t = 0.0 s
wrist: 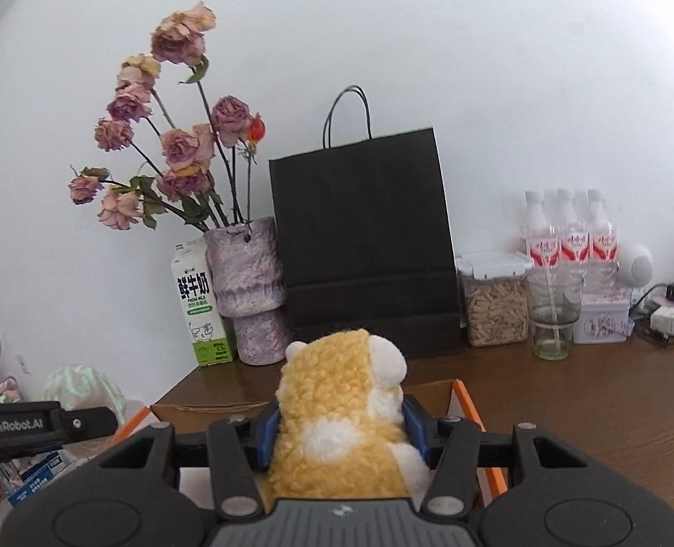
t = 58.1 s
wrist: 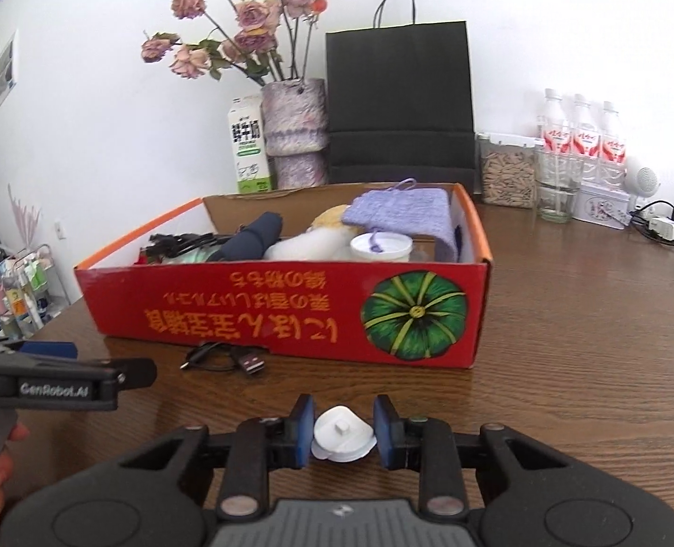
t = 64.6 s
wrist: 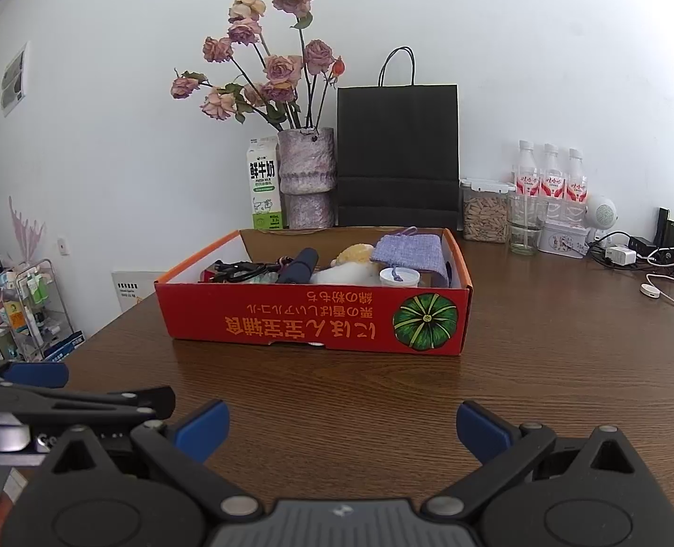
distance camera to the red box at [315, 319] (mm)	326
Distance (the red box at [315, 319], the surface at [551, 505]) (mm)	288
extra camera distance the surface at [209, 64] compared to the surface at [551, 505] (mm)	773
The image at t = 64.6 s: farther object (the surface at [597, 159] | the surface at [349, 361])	surface at [597, 159]
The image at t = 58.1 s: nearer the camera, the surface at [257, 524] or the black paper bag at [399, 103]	surface at [257, 524]
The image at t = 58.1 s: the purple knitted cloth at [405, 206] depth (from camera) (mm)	277
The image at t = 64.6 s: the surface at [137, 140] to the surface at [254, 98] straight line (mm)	522
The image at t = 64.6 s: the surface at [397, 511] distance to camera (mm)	48
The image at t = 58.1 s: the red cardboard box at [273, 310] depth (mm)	209
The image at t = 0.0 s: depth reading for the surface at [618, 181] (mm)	466
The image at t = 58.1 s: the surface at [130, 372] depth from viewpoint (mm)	172
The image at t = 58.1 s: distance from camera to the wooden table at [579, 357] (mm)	194
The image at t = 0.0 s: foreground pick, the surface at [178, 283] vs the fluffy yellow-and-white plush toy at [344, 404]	fluffy yellow-and-white plush toy at [344, 404]
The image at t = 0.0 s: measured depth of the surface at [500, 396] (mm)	354
